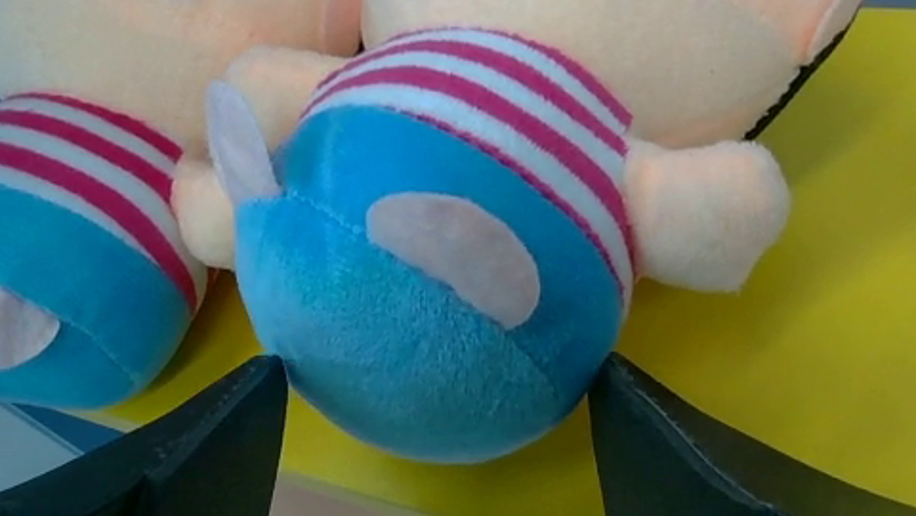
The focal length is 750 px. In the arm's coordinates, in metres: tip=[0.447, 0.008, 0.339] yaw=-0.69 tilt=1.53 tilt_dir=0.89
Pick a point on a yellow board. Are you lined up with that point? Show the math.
Yellow board: at (871, 352)
Going straight down, the gripper lands at: (434, 372)
Error right in the image ≈ 0.098 m
Error up in the image ≈ 0.018 m
Image right, in the arm's axes = (cos(yaw), sin(yaw)) = (cos(-0.69), sin(-0.69)) = (0.771, -0.637)
Image up, in the arm's axes = (-sin(yaw), cos(yaw)) = (0.637, 0.771)
Move = error right × image right + error up × image up = 0.098 × (0.771, -0.637) + 0.018 × (0.637, 0.771) = (0.087, -0.049) m
New position = tip + move = (0.447, 0.008) + (0.087, -0.049) = (0.534, -0.041) m
Distance to move = √(0.087² + (-0.049)²) = 0.100 m
Lined up (within 0.02 m)? 0.100 ≥ 0.02, so no
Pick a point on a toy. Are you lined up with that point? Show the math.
Toy: at (27, 274)
Going straight down, the gripper lands at: (434, 372)
Error right in the image ≈ -0.091 m
Error up in the image ≈ 0.026 m
Image right, in the arm's axes = (cos(yaw), sin(yaw)) = (cos(-0.69), sin(-0.69)) = (0.771, -0.637)
Image up, in the arm's axes = (-sin(yaw), cos(yaw)) = (0.637, 0.771)
Move = error right × image right + error up × image up = -0.091 × (0.771, -0.637) + 0.026 × (0.637, 0.771) = (-0.054, 0.078) m
New position = tip + move = (0.447, 0.008) + (-0.054, 0.078) = (0.393, 0.086) m
Distance to move = √((-0.054)² + 0.078²) = 0.095 m
Lined up (within 0.02 m)? 0.095 ≥ 0.02, so no
